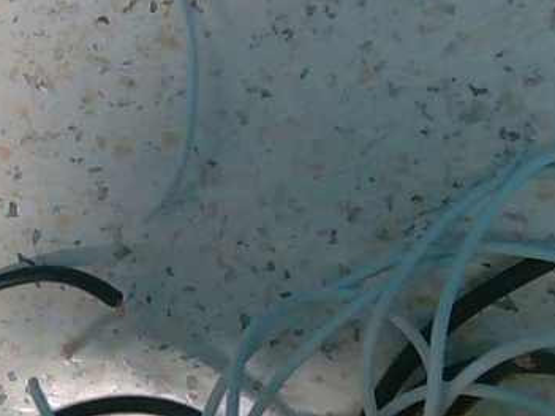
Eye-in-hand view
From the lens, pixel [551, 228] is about 102 millimetres away.
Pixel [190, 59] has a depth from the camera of 107 millimetres.
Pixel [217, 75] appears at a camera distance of 107 millimetres.
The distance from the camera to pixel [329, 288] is 108 millimetres.
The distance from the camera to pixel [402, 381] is 104 millimetres.
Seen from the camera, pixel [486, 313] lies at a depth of 104 millimetres.
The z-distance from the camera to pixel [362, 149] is 105 millimetres.
